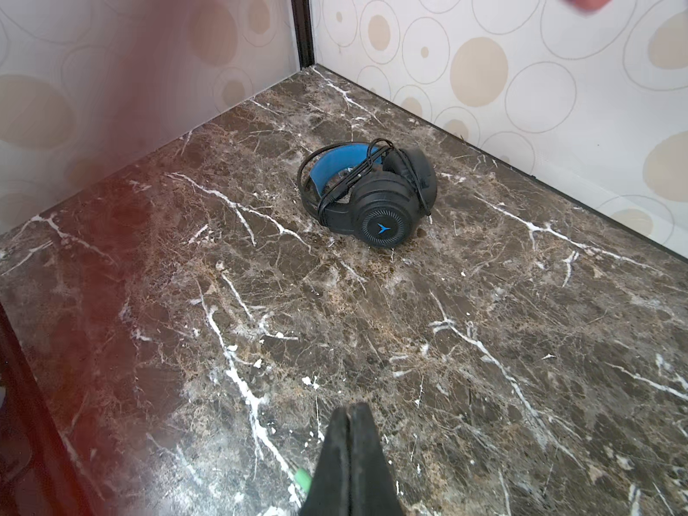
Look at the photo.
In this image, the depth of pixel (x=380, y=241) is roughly 40 cm.
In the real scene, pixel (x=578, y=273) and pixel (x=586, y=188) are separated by 17 cm, point to point.
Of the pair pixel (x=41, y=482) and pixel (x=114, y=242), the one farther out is pixel (x=114, y=242).
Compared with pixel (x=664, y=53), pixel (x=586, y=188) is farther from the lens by 14 cm.
